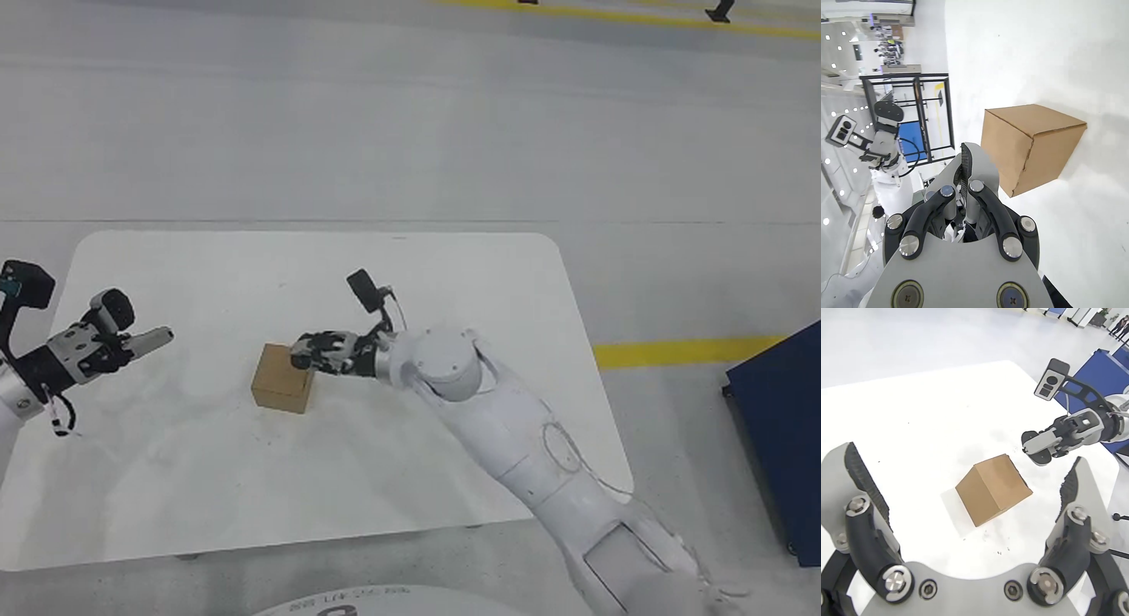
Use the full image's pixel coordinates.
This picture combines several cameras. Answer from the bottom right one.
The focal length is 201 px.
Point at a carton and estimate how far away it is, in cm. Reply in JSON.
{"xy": [995, 495], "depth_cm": 30.0}
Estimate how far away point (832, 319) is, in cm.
155.6
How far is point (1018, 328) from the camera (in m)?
3.655
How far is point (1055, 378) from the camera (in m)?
0.321
